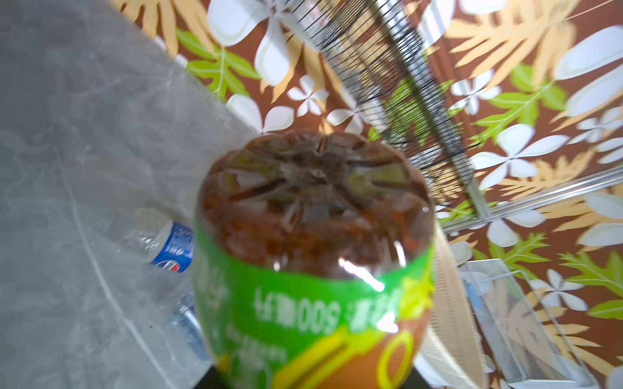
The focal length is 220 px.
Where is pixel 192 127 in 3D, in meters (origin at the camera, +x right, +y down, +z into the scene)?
(-0.237, -0.122, 0.440)

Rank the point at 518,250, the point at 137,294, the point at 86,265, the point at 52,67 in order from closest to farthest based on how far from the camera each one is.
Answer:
the point at 86,265 < the point at 137,294 < the point at 52,67 < the point at 518,250

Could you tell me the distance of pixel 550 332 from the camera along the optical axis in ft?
1.84

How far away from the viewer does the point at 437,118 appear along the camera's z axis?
0.52 m

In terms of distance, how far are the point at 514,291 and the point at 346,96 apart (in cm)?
72.6

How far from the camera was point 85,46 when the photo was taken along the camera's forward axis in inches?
13.56

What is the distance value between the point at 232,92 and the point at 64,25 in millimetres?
281

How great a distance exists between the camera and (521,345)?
0.58m

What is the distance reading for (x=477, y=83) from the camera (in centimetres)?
48.4

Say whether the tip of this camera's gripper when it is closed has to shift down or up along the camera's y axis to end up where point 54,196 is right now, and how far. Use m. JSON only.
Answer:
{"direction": "up", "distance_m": 0.046}

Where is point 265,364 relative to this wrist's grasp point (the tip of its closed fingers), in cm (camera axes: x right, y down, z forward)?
(-1.0, -1.0, -3.9)

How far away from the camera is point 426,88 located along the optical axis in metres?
0.47

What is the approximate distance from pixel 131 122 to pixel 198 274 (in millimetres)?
406

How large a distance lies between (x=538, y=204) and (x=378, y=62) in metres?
0.71

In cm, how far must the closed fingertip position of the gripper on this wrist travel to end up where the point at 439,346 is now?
15.7

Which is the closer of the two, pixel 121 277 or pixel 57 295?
pixel 57 295

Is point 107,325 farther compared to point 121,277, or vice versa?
point 121,277

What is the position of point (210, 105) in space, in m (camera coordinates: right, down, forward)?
(-0.228, -0.185, 0.499)

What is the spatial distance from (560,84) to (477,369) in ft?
1.90

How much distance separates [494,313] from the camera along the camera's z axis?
2.140 feet

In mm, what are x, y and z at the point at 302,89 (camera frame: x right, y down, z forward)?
(-19, -233, 529)

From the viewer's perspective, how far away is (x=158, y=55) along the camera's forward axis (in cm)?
44.2

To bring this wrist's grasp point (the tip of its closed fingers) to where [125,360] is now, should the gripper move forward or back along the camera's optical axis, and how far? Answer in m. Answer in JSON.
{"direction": "forward", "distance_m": 0.156}

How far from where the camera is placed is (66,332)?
227 millimetres

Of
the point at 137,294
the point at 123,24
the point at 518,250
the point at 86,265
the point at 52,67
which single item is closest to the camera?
the point at 86,265

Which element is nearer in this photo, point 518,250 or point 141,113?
point 141,113

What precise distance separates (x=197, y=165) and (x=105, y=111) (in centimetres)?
14.5
